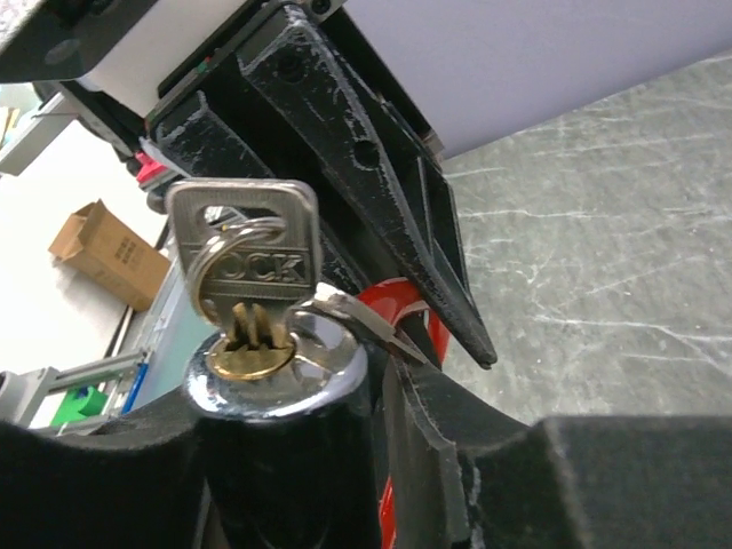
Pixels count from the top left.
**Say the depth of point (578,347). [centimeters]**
44.5 cm.

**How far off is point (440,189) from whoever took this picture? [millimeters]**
195 mm.

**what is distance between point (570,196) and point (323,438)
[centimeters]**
54.0 cm.

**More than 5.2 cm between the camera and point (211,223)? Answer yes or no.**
Yes.

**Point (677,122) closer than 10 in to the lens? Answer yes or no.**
No.

